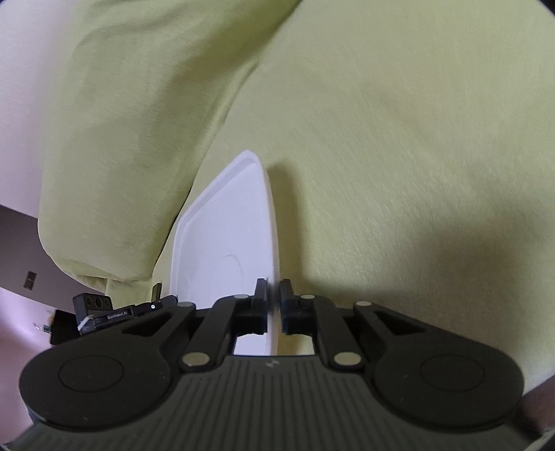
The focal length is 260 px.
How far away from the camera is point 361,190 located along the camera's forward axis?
0.533 feet

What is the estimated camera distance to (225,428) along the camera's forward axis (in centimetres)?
3.5

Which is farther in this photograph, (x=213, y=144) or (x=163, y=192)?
(x=163, y=192)

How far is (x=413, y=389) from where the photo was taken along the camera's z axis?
0.039m

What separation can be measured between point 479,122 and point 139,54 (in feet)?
1.759

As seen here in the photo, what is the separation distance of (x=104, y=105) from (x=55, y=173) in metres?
0.243

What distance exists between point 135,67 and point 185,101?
13.2 cm

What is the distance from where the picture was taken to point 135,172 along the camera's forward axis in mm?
516

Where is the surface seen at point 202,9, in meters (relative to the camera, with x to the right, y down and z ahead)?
(-0.127, -0.396, 0.344)

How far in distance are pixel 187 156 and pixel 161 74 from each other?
0.188 metres

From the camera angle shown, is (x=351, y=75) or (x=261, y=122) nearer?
(x=351, y=75)

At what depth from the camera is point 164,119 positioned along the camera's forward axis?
1.512 ft

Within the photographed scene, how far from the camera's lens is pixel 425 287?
11.1 cm

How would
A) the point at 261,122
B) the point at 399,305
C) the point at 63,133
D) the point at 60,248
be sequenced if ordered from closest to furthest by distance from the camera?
the point at 399,305 → the point at 261,122 → the point at 63,133 → the point at 60,248

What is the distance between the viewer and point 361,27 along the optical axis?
7.89 inches

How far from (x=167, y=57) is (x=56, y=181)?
427 millimetres

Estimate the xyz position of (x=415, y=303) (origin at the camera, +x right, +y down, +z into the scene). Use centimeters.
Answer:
(7.4, 4.2, 11.2)

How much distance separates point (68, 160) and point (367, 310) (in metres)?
0.676

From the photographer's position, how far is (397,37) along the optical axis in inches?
6.21

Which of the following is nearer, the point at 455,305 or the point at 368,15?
the point at 455,305

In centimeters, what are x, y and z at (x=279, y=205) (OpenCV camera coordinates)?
(0.8, -1.5, 23.2)

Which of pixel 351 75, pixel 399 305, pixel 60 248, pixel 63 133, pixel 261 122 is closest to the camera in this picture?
pixel 399 305

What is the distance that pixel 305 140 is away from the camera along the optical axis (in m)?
0.231
